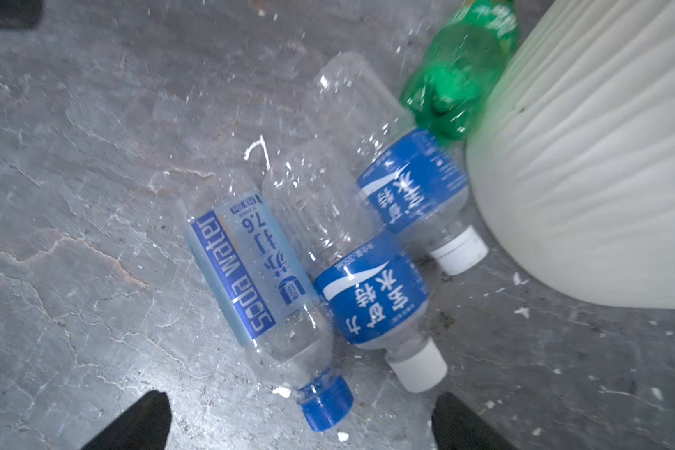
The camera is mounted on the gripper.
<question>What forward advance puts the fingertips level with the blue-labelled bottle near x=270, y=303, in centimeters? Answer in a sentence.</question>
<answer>The forward distance from the fingertips along the gripper's axis to the blue-labelled bottle near x=270, y=303 is 6.8 centimeters.</answer>
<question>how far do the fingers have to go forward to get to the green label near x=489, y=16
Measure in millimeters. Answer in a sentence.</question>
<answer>Ignoring sideways offset, the green label near x=489, y=16 is ahead of the fingertips along the gripper's axis by 189 millimeters.</answer>
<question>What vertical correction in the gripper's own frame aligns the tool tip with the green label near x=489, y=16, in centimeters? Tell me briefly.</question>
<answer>It's 13.8 centimeters up in the gripper's frame.</answer>
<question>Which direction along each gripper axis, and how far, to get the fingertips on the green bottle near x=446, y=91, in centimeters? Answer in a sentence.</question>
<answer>It's 10.4 centimeters right, 9.2 centimeters up and 15.5 centimeters forward in the gripper's frame.</answer>
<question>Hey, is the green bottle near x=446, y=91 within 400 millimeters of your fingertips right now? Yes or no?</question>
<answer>yes</answer>
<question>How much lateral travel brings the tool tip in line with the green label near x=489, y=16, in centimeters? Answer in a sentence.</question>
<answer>The TCP must translate sideways to align with the green label near x=489, y=16, by 14.1 centimeters right.</answer>
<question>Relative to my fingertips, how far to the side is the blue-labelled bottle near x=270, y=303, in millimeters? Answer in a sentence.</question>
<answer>To be in line with the blue-labelled bottle near x=270, y=303, the fingertips should slide 16 millimeters left.</answer>
